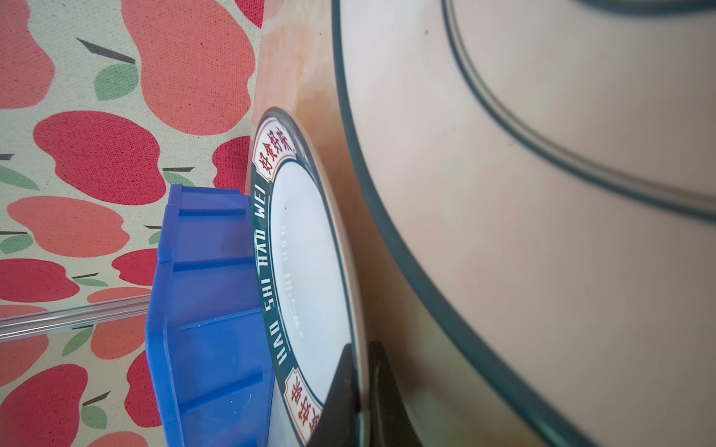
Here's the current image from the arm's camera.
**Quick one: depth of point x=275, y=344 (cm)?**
I'd estimate 20.1cm.

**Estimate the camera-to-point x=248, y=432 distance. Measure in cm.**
Around 30.4cm.

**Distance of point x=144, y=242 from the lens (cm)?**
Roughly 54.8cm from the viewpoint.

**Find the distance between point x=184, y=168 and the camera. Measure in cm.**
Close to 43.3cm.

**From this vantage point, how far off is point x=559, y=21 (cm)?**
Maybe 4.1cm.

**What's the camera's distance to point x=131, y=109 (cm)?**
33.9cm or so.

